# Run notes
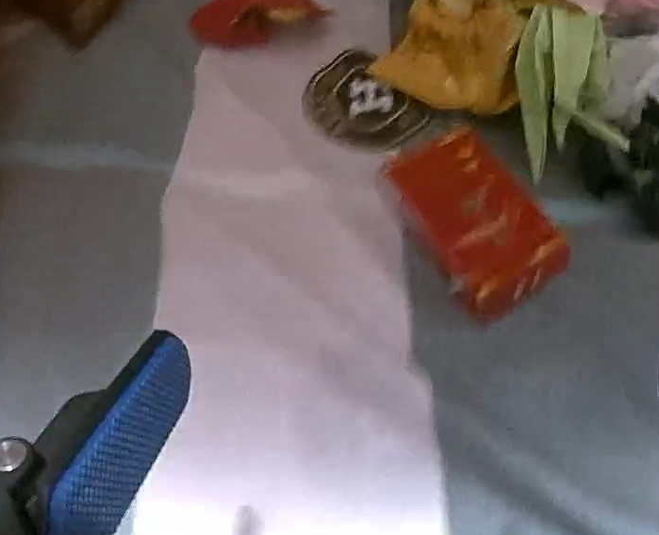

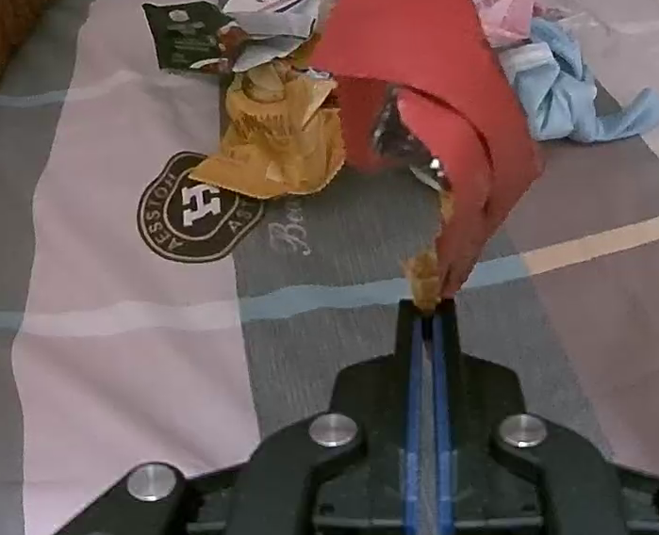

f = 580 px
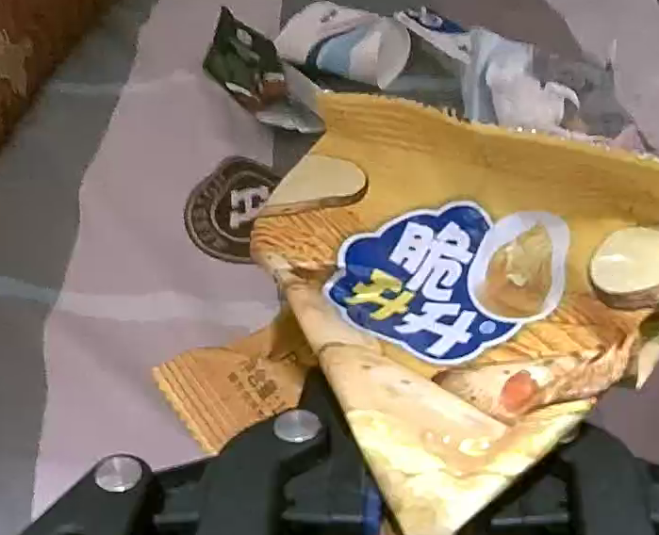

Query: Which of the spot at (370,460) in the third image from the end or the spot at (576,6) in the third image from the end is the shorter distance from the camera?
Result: the spot at (370,460) in the third image from the end
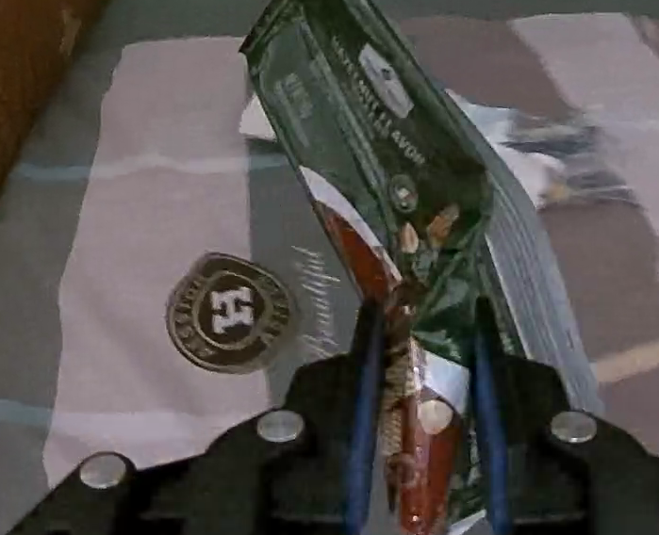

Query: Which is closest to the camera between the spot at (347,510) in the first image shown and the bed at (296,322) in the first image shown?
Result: the spot at (347,510) in the first image shown
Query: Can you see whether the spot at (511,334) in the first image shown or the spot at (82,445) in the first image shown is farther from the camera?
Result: the spot at (511,334) in the first image shown
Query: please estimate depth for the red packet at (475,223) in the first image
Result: 27.1 cm
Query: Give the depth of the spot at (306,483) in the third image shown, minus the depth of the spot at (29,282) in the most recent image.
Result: -27.8 cm
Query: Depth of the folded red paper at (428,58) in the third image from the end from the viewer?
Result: 9.8 cm
